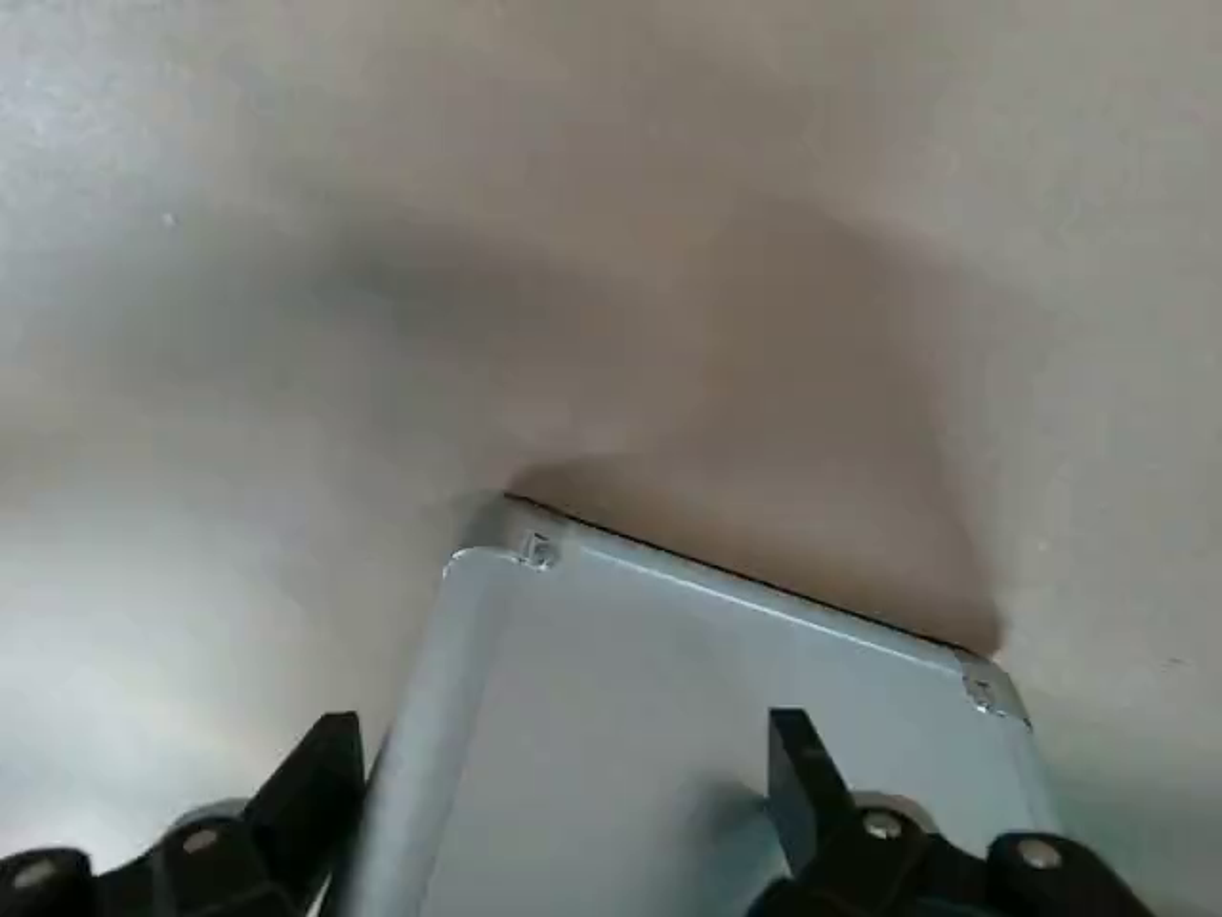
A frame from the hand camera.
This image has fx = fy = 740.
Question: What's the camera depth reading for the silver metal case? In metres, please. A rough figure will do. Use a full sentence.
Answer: Seen from the camera, the silver metal case lies at a depth of 0.14 meters.

